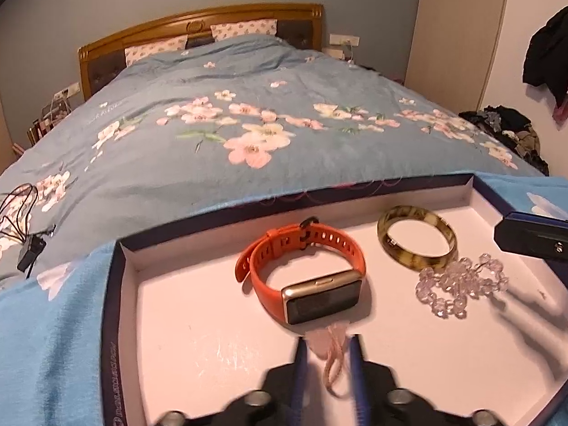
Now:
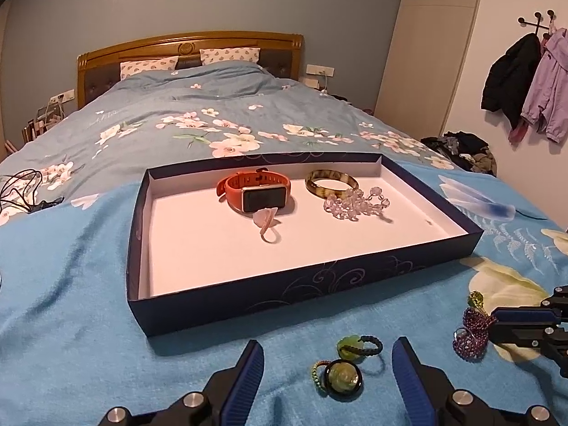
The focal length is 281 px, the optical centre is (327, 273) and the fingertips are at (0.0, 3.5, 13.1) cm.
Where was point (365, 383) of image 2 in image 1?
out of view
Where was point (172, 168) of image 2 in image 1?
[158, 231]
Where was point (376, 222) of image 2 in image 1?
[487, 311]
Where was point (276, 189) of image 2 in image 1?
[346, 286]
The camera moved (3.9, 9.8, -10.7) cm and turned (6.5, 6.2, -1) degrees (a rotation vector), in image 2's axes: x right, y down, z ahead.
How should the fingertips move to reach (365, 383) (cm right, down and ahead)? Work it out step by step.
Same point in image 1: out of view, so can't triangulate
Estimated depth ~ 14.8 cm
Right of the camera ~ 2.1 cm
Down from the camera ~ 6.2 cm
Offset = (right, down, depth) - fingertips = (2.1, 6.2, 14.8) - (0.0, 3.5, 13.1) = (2.1, 2.7, 1.7) cm
Between the fingers? no
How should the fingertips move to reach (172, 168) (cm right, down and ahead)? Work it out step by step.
Same point in image 1: (158, 231)
Lens distortion: too large to triangulate
Estimated depth ~ 24.3 cm
Right of the camera ~ -16.1 cm
Down from the camera ~ -10.8 cm
Offset = (right, down, depth) - fingertips = (-16.1, -10.8, 24.3) - (0.0, 3.5, 13.1) = (-16.1, -14.3, 11.2) cm
Between the fingers? no
